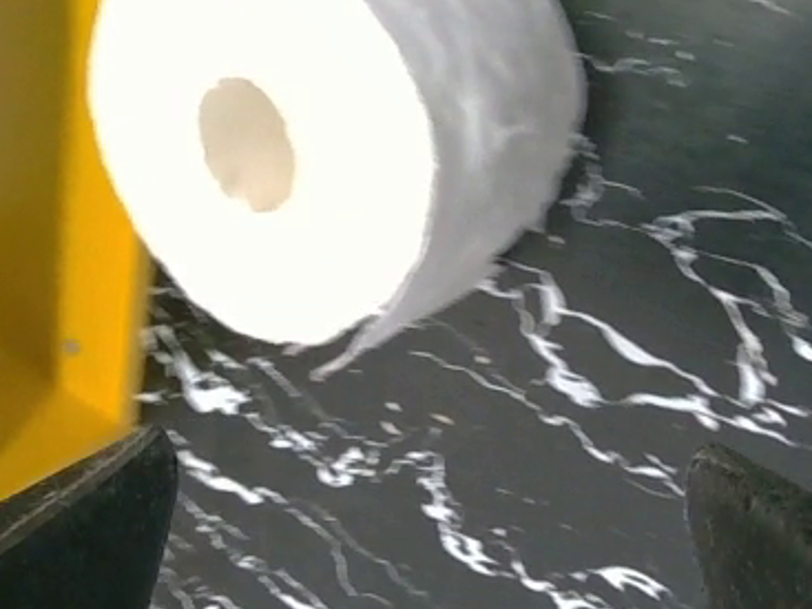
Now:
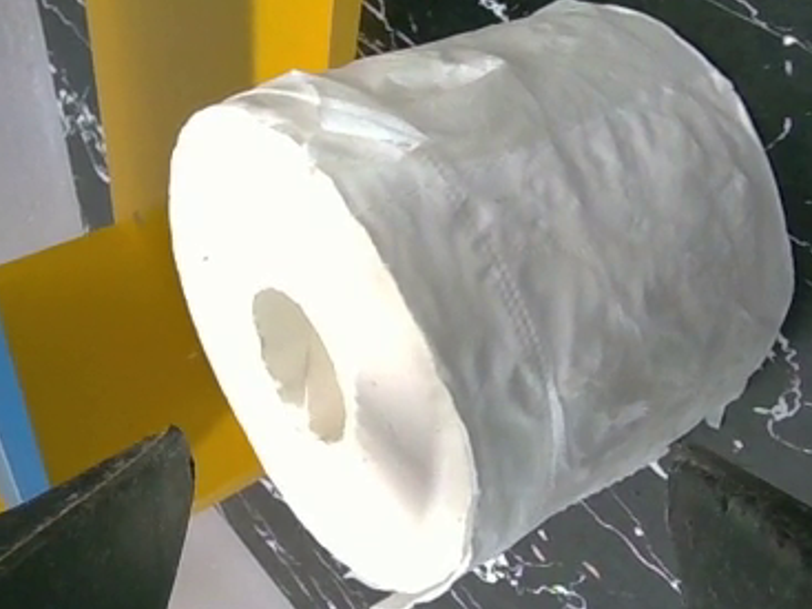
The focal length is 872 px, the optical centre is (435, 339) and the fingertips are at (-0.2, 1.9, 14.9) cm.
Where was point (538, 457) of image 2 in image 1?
[465, 153]
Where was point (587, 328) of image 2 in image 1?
[480, 65]
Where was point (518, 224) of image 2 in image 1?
out of view
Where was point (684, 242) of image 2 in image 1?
[519, 30]
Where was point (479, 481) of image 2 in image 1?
[437, 156]
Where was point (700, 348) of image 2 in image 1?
[540, 110]
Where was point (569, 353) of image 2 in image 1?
[473, 78]
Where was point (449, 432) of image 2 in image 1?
[413, 117]
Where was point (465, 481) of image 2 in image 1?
[429, 155]
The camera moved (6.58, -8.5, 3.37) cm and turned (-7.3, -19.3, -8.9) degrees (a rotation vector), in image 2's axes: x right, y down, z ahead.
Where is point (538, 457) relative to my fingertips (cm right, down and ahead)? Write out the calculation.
Match in image 1: (465, 153)
Lens distortion: small
Without the rotation = (465, 153) rotated by (7.3, 19.3, 8.9) degrees = (824, 45)
Shift in y = 45 - 457 = -412 px
Pixels from centre = 45 - 339 = -294 px
Depth = (focal length * move down - pixels from centre * move ahead) / shift = (872 * (-8.5) - (-294) * 3.37) / (-412) = (-7412 - (-990.78)) / (-412) = -6421.22 / (-412) = 15.6 cm
Right of the camera = (x - centre x) * depth / focal length = (538 - 435) * 15.6 / 872 = 1.8 cm
Down from the camera = (y - centre y) * depth / focal length = (457 - 339) * 15.6 / 872 = 2.1 cm
Offset = (right, down, depth) - fingertips = (1.8, 2.1, 15.6) - (-0.2, 1.9, 14.9) = (2.0, 0.2, 0.7) cm
Between the fingers? maybe
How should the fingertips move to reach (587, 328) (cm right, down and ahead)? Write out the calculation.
Match in image 1: (480, 65)
Lens distortion: small
Without the rotation = (480, 65) rotated by (7.3, 19.3, 8.9) degrees = (862, -58)
Shift in y = -58 - 328 = -386 px
Pixels from centre = -58 - 339 = -397 px
Depth = (focal length * move down - pixels from centre * move ahead) / shift = (872 * (-8.5) - (-397) * 3.37) / (-386) = (-7412 - (-1337.89)) / (-386) = -6074.11 / (-386) = 15.7 cm
Right of the camera = (x - centre x) * depth / focal length = (587 - 435) * 15.7 / 872 = 2.7 cm
Down from the camera = (y - centre y) * depth / focal length = (328 - 339) * 15.7 / 872 = -0.2 cm
Offset = (right, down, depth) - fingertips = (2.7, -0.2, 15.7) - (-0.2, 1.9, 14.9) = (2.9, -2.1, 0.8) cm
Between the fingers? no
